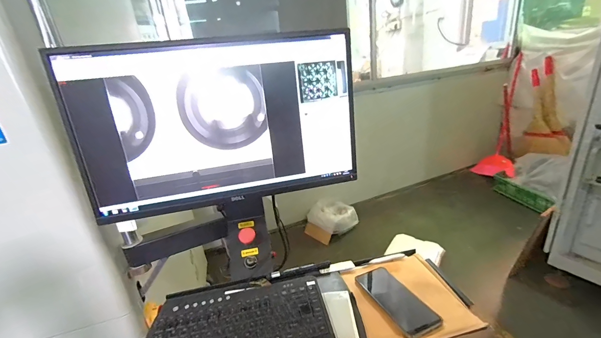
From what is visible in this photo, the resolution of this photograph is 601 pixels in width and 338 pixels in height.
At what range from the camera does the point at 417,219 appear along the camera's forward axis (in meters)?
2.203

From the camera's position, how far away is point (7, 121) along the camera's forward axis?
0.523 metres

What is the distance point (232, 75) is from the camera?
538 millimetres

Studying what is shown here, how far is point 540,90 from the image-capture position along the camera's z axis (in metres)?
2.208

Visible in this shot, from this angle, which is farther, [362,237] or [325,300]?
[362,237]

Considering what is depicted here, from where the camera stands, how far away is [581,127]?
1.147 m

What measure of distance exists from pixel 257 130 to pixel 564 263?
5.523 ft

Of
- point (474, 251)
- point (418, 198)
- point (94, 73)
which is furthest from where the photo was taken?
point (418, 198)

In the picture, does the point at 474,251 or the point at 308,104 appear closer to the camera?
the point at 308,104

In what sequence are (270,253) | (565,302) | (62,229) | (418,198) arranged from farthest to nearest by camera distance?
(418,198) > (565,302) > (62,229) > (270,253)

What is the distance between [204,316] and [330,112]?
0.477 m

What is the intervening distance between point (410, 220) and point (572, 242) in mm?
973

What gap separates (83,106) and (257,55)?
32.4 cm

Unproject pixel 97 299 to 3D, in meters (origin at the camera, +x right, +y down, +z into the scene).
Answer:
(-0.615, 0.397, 0.845)

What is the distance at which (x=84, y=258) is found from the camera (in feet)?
2.758

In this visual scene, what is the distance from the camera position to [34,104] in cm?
51.5

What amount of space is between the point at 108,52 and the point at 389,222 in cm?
211.0

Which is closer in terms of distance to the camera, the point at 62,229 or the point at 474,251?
the point at 62,229

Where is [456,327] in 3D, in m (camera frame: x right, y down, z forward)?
(0.267, 0.271, 0.476)

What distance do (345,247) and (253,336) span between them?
67.39 inches

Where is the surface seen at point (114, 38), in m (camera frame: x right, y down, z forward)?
(-0.898, -0.630, 1.348)

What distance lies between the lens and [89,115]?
1.637ft

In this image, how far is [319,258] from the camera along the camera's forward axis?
80.56 inches
